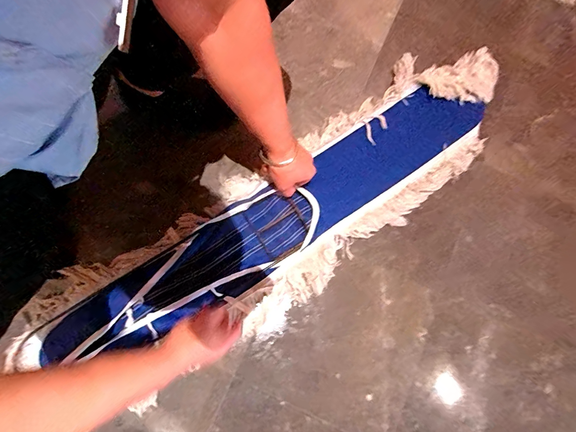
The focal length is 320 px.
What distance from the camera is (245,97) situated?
0.382m

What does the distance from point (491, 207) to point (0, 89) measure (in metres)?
0.779

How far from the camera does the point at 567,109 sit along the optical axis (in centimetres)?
75.3

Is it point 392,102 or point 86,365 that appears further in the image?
point 392,102

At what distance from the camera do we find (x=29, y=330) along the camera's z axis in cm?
53.1

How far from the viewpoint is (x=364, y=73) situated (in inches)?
28.78

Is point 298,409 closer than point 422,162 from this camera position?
Yes

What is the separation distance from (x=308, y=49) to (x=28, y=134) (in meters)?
0.638

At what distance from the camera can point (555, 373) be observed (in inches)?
23.66

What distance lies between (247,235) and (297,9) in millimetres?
536

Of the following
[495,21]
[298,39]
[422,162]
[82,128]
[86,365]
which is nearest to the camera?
[86,365]

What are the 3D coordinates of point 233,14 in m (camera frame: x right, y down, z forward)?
(-0.051, -0.185, 0.292)

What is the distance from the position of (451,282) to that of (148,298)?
572 millimetres

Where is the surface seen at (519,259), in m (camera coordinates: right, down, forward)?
(0.453, 0.086, 0.653)

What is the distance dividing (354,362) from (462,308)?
0.763ft

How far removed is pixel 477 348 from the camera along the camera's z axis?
0.602m

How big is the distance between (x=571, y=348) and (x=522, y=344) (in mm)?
87

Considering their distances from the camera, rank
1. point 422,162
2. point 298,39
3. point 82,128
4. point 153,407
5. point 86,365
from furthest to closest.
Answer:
1. point 298,39
2. point 422,162
3. point 153,407
4. point 82,128
5. point 86,365

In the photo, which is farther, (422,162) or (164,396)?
(422,162)

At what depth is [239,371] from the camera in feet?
1.851

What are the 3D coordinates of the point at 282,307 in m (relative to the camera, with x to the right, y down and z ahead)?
(-0.012, 0.172, 0.590)

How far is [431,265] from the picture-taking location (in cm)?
64.0

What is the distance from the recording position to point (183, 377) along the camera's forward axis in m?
0.548
